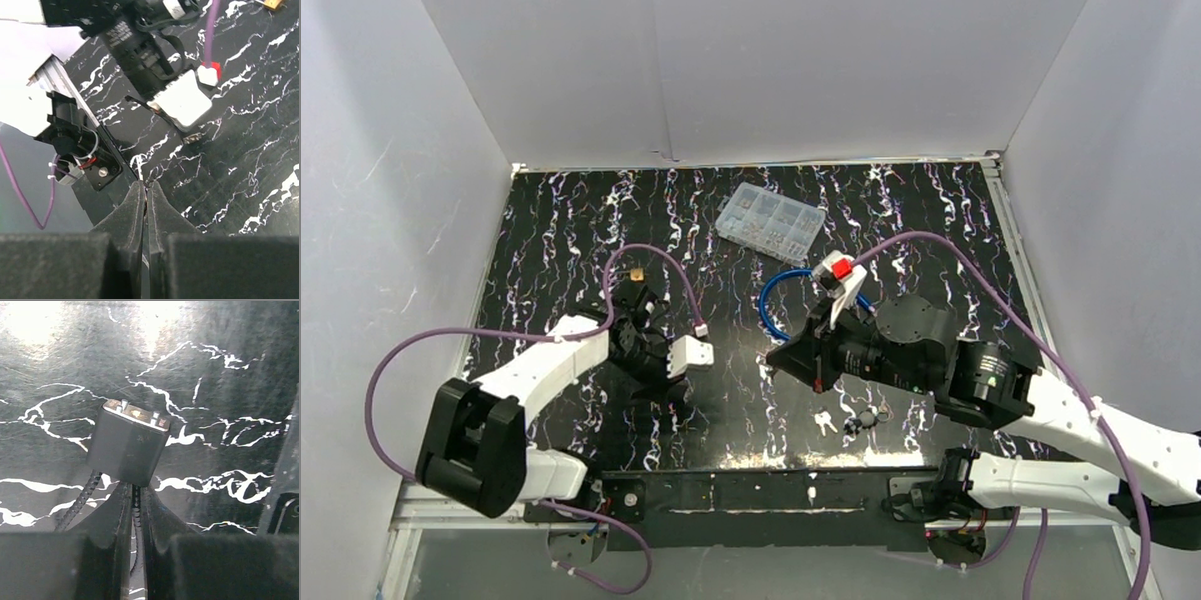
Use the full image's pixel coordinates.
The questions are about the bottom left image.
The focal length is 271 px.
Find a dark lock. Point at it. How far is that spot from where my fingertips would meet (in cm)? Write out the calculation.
Where the fingertips would meet: pixel (135, 485), depth ~ 14.9 cm
Dark lock: pixel (129, 449), depth ~ 12.1 cm
Forward = object depth - fingertip depth = 12.1 - 14.9 = -2.8 cm
Right of the fingertips ~ -0.3 cm
Down from the fingertips ~ -1.9 cm
Total distance = sqrt(forward**2 + right**2 + down**2) = sqrt((-2.8)**2 + (-0.3)**2 + (-1.9)**2) = 3.4 cm
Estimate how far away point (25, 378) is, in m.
0.150
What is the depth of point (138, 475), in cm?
12.7
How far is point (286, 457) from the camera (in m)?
0.204
